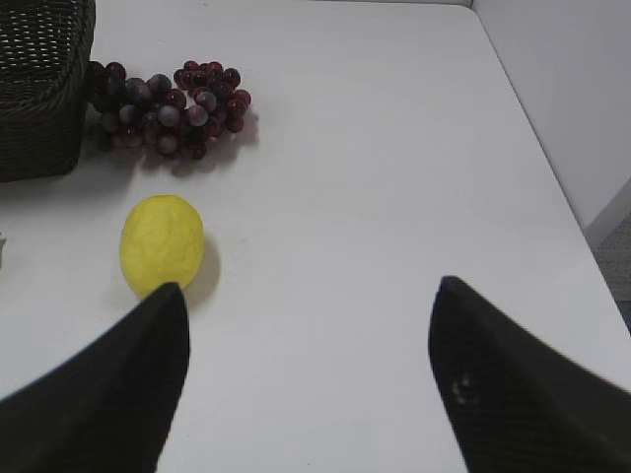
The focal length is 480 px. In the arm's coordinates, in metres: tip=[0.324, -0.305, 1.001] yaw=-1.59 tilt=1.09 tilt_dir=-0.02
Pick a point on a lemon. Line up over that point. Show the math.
Lemon: pixel (163, 245)
Where the gripper would land: below the image
Offset right in the image ≈ -0.102 m
Offset up in the image ≈ 0.146 m
Image right, in the arm's axes = (cos(yaw), sin(yaw)) = (cos(-1.59), sin(-1.59)) = (-0.019, -1.000)
Image up, in the arm's axes = (-sin(yaw), cos(yaw)) = (1.000, -0.019)
Move = offset right · image right + offset up · image up = -0.102 · (-0.019, -1.000) + 0.146 · (1.000, -0.019) = (0.148, 0.099) m
Target = tip + move = (0.324, -0.305) + (0.148, 0.099) = (0.472, -0.206) m
Distance to move = √(0.148² + 0.099²) = 0.178 m
Lined up before moving (within 0.02 m)? 0.178 ≥ 0.02, so no
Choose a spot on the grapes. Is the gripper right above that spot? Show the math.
Grapes: pixel (169, 109)
Where the gripper would land: below the image
Offset right in the image ≈ -0.119 m
Offset up in the image ≈ 0.286 m
Image right, in the arm's axes = (cos(yaw), sin(yaw)) = (cos(-1.59), sin(-1.59)) = (-0.019, -1.000)
Image up, in the arm's axes = (-sin(yaw), cos(yaw)) = (1.000, -0.019)
Move = offset right · image right + offset up · image up = -0.119 · (-0.019, -1.000) + 0.286 · (1.000, -0.019) = (0.288, 0.114) m
Target = tip + move = (0.324, -0.305) + (0.288, 0.114) = (0.612, -0.191) m
Distance to move = √(0.288² + 0.114²) = 0.310 m
Lined up (within 0.02 m)? 0.310 ≥ 0.02, so no
